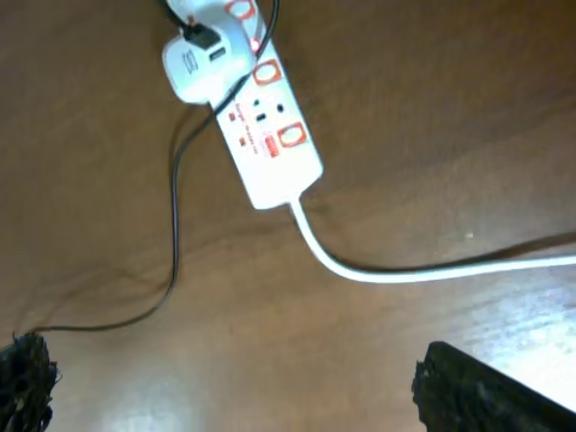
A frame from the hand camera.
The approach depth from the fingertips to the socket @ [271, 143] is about 10 inches.
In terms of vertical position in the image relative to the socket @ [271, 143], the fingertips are further down.
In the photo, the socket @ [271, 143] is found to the right of the gripper.
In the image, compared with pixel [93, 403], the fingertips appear higher.
